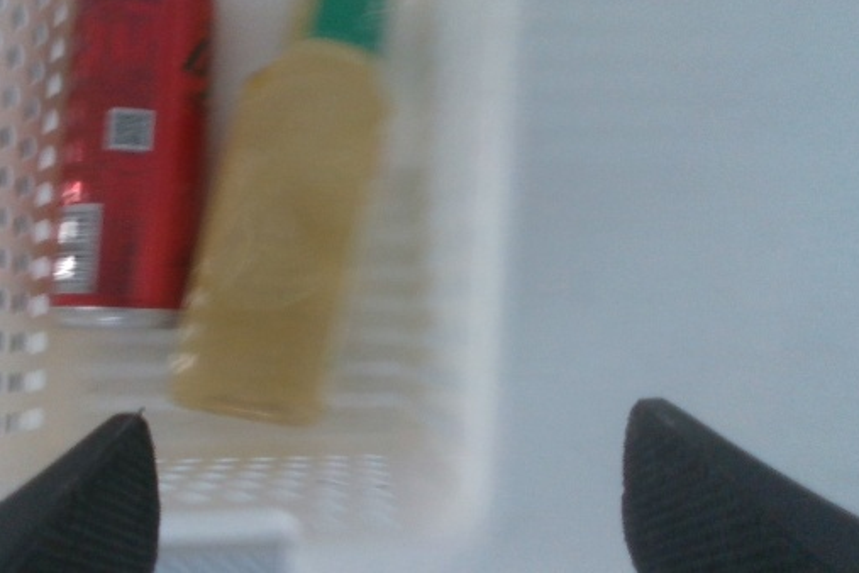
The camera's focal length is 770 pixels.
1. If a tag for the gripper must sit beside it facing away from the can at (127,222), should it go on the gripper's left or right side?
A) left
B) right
B
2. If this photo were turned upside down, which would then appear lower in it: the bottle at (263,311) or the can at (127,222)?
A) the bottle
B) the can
B
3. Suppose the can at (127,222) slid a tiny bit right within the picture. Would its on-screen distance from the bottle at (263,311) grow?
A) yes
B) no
B
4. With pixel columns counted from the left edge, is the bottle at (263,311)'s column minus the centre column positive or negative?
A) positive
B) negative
B
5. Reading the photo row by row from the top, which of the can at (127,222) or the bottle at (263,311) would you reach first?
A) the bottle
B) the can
B
